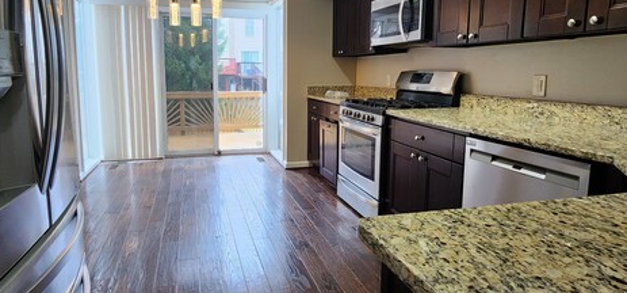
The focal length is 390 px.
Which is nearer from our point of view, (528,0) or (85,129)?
(528,0)

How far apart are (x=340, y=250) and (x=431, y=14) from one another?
5.88 ft

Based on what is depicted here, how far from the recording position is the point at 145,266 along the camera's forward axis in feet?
7.52

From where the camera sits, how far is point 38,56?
36.7 inches

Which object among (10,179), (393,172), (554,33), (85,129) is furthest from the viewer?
(85,129)

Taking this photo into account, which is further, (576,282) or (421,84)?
(421,84)

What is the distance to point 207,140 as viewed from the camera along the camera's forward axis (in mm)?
5413

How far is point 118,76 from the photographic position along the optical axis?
15.6 feet

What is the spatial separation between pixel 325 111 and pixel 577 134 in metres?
2.44

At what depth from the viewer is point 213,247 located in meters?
2.57

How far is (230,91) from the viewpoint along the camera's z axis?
533 centimetres

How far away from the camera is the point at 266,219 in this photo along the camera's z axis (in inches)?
122

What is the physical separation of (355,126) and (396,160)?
0.57 metres

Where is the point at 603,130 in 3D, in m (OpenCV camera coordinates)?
(1.35, -0.08, 1.99)

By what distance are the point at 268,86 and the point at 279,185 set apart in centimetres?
184

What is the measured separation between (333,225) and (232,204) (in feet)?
3.10

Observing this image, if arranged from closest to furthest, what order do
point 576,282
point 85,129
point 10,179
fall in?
1. point 576,282
2. point 10,179
3. point 85,129

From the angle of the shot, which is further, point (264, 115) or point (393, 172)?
point (264, 115)

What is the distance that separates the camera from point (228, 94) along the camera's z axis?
5.34 metres

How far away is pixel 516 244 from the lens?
0.70m

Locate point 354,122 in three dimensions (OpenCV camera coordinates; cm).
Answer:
(33, -20, 332)

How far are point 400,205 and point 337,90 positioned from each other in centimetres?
210

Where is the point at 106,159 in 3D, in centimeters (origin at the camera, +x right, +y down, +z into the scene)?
(-278, 17, 495)
